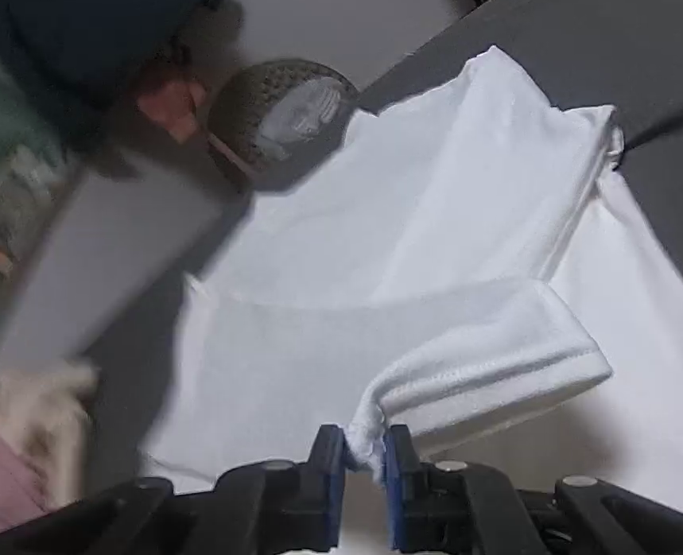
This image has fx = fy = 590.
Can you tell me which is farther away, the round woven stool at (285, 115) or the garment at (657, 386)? The round woven stool sits farther back.
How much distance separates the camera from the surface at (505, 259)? The surface at (505, 259) sits about 11.8 inches away.
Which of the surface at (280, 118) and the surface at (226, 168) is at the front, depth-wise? The surface at (280, 118).
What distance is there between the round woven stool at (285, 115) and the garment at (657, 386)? Just about 54.6 inches.
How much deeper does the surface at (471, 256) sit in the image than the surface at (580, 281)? My estimate is 2.5 inches.
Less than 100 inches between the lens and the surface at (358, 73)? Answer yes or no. yes
